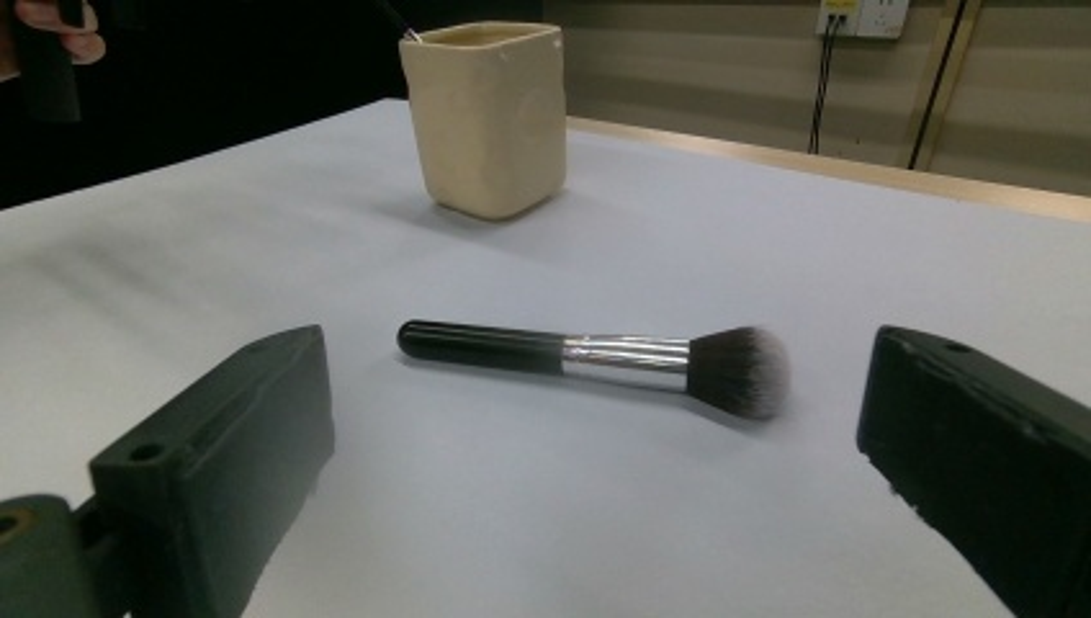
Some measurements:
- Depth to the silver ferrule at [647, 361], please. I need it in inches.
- 8.8in
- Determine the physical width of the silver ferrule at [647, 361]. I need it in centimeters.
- 1.8cm
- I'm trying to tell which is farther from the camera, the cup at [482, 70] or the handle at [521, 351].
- The cup
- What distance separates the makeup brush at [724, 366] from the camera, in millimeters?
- 209mm
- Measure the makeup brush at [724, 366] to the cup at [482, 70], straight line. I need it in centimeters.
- 21.1cm
